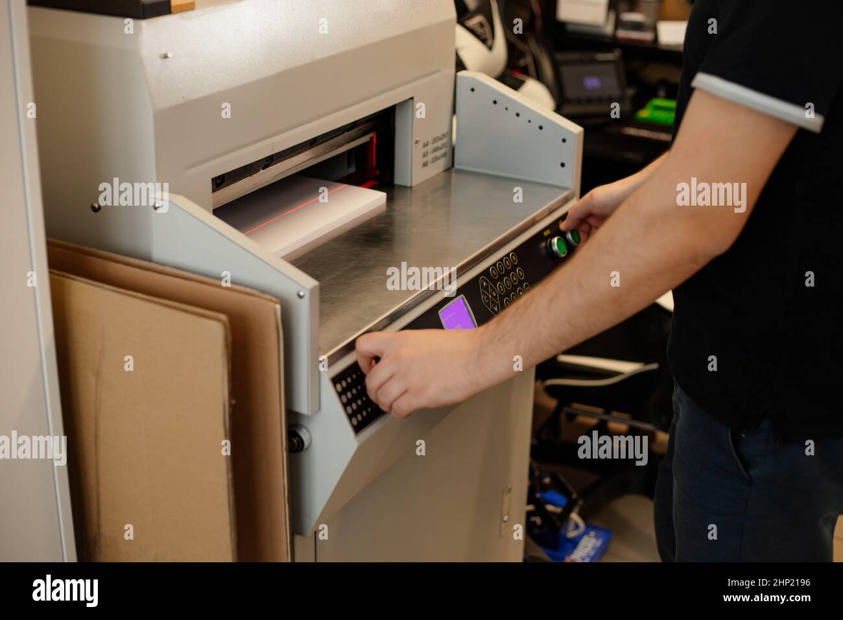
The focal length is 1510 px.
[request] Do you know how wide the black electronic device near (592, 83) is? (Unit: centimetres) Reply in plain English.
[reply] The estimated width of the black electronic device near (592, 83) is 22 cm.
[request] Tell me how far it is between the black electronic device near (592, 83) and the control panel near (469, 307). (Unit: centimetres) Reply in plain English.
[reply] The distance of the black electronic device near (592, 83) from the control panel near (469, 307) is about 194 cm.
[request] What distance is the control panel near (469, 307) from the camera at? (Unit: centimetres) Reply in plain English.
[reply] Relative to the camera, the control panel near (469, 307) sits at a depth of 242 cm.
